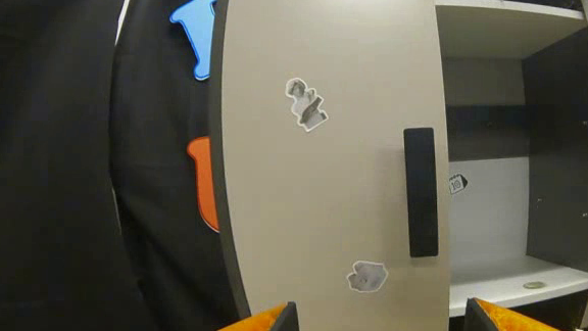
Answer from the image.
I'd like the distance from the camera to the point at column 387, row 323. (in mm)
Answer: about 348 millimeters
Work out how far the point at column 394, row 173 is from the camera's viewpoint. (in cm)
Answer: about 33.0 centimeters
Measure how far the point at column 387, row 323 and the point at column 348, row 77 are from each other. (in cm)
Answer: about 33.2 centimeters
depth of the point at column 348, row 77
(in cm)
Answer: about 33.2 centimeters
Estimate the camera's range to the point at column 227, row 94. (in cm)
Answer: about 36.0 centimeters
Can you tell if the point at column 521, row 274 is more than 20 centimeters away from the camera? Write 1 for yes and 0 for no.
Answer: 1
